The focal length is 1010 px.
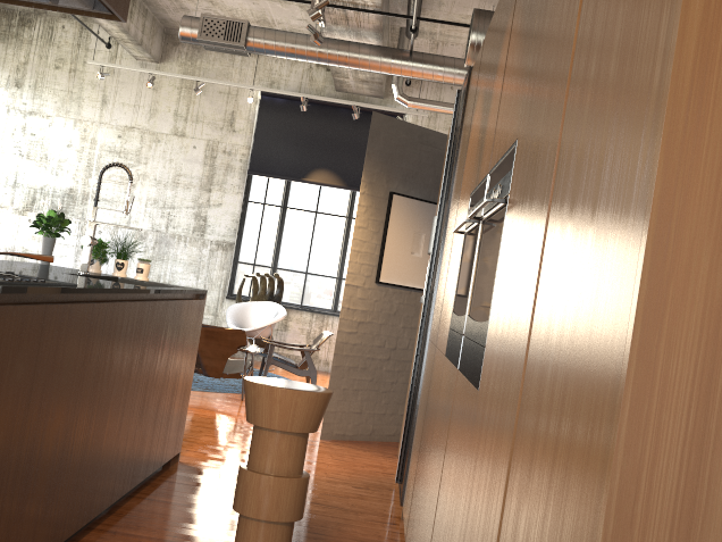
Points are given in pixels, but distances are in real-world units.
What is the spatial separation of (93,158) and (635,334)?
1649cm

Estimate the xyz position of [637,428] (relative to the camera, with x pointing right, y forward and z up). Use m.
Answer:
(0.37, 1.33, -0.21)

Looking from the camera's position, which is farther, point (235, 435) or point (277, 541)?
point (235, 435)

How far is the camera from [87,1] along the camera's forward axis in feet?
14.9

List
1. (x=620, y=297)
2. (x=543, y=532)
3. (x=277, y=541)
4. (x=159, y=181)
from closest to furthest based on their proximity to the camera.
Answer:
(x=620, y=297) → (x=543, y=532) → (x=277, y=541) → (x=159, y=181)

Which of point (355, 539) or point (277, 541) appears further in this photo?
point (355, 539)

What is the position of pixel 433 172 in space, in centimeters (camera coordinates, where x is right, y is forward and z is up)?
(72, 1005, 99)

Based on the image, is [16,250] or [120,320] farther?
[16,250]

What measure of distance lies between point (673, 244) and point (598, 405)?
0.27 metres

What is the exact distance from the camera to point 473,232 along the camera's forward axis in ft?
14.3

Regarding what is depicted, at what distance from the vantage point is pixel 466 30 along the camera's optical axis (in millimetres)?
14041

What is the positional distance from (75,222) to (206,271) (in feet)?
7.70

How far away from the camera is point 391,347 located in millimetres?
9897

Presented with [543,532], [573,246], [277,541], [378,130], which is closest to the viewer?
[543,532]

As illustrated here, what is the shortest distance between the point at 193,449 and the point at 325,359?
8893mm

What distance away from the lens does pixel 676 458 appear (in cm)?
133

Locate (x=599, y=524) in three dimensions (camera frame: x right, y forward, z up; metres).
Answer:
(0.32, 1.35, -0.34)

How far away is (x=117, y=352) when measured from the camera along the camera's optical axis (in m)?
5.11

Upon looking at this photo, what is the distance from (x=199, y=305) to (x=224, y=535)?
2061 millimetres

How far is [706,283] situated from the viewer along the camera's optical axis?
133 centimetres

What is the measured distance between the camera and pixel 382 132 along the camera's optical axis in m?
9.58

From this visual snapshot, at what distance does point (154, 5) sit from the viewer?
1550 centimetres

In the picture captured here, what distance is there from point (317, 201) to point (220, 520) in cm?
1143
